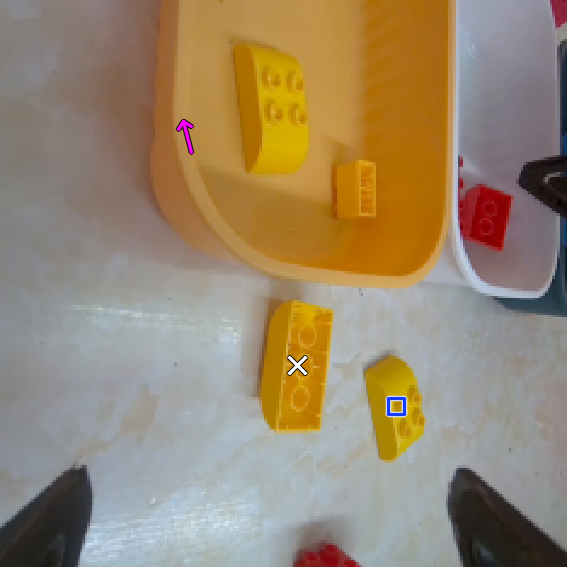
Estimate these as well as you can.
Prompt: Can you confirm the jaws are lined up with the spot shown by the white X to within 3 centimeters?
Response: No.

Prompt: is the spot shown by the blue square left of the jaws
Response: No.

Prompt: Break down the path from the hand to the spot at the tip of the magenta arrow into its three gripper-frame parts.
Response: Left by 2.6 centimeters, up by 7.5 centimeters, forward by 6.7 centimeters.

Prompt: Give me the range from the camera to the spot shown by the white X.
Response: ~20.9 centimeters.

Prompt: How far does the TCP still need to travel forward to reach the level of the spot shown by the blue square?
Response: ~12.5 centimeters.

